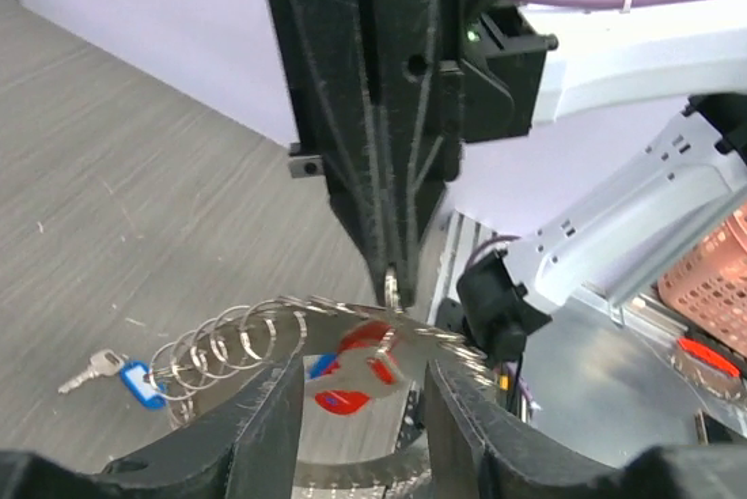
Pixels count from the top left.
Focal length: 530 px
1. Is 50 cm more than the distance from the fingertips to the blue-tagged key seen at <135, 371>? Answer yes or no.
Yes
